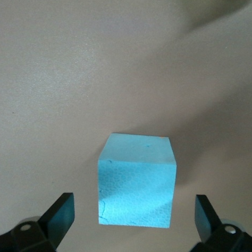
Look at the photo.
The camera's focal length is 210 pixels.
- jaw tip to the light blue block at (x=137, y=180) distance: 1 inch
